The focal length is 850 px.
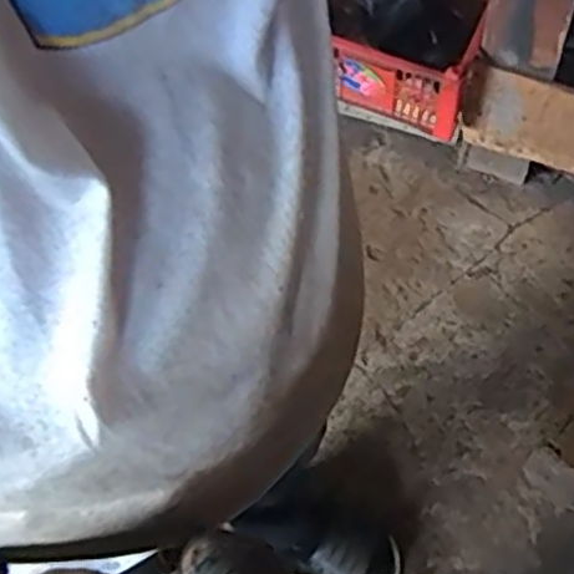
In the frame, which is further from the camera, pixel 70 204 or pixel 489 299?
pixel 489 299

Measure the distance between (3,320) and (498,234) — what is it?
4.229 feet

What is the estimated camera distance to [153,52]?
0.857ft

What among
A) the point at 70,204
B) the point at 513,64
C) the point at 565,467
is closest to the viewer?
the point at 70,204

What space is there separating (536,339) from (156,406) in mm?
1154

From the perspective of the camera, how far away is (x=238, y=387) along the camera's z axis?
315 millimetres

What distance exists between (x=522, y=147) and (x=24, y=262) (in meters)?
1.239

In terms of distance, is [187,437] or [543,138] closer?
[187,437]

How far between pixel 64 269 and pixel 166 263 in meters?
0.032

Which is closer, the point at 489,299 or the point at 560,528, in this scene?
the point at 560,528

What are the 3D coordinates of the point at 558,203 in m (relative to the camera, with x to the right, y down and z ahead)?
(0.493, -0.152, 1.494)

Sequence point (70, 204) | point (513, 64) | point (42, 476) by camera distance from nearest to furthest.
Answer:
point (70, 204) < point (42, 476) < point (513, 64)

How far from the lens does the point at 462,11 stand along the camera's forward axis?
4.855 ft

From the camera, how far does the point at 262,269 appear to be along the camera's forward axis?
30.4 cm

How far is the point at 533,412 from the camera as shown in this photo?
1299mm

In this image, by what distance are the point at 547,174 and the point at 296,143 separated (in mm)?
1294

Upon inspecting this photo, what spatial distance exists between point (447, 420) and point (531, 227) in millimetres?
402

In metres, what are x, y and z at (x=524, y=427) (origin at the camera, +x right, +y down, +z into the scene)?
(0.370, 0.220, 1.287)

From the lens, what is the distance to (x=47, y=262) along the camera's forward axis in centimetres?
26.9

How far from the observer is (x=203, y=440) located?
0.320 meters

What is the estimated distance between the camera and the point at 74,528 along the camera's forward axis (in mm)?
329

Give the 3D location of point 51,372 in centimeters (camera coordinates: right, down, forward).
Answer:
(-7.4, 2.7, 28.1)

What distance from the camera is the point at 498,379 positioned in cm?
133.5
